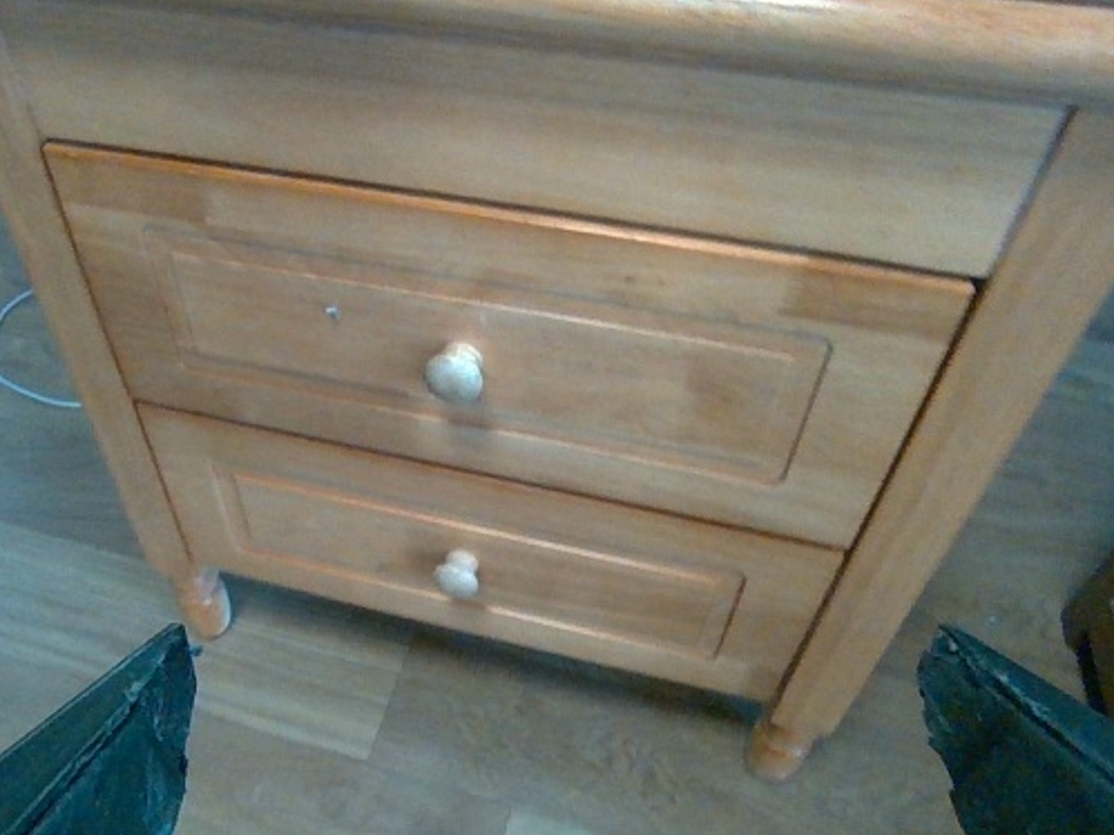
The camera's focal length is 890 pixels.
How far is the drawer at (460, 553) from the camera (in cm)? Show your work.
Physical size: about 37.0 cm
Opposite edges: (169, 492), (807, 627)
Size in the image = sqrt((807 - 169)^2 + (627 - 492)^2) = 652 px
Depth = focal length * physical size / size in the image = 890 * 37.0 / 652 = 50.5 cm
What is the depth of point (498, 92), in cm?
30.0
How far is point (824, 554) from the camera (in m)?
0.418
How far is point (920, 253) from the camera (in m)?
0.302
